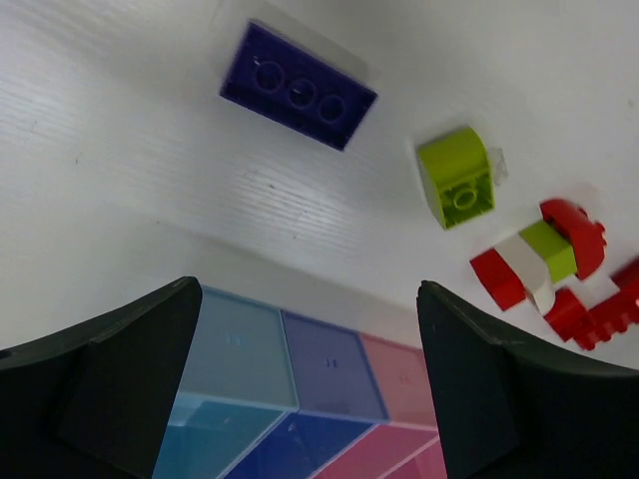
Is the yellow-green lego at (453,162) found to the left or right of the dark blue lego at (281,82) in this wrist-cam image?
right

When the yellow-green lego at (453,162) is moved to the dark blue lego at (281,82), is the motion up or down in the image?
up

